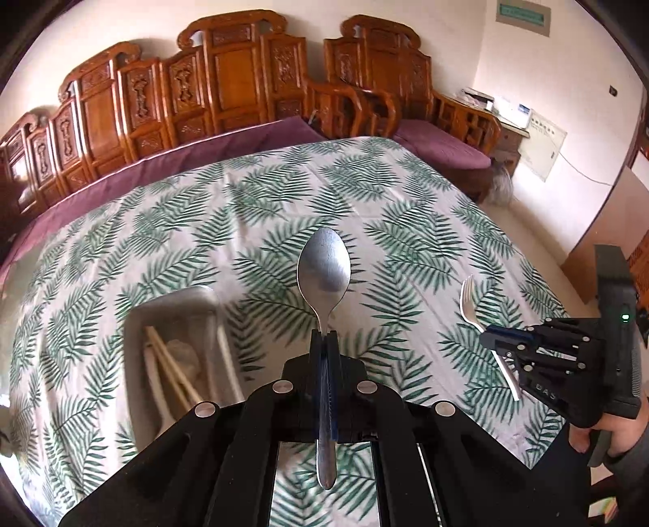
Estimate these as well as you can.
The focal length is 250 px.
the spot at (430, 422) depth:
0.066 m.
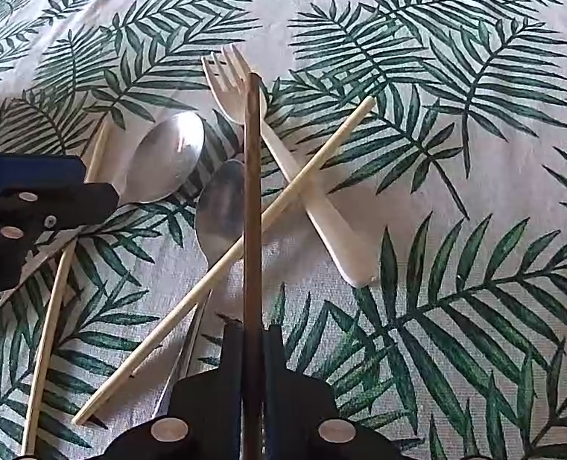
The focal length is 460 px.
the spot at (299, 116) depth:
0.234 m.
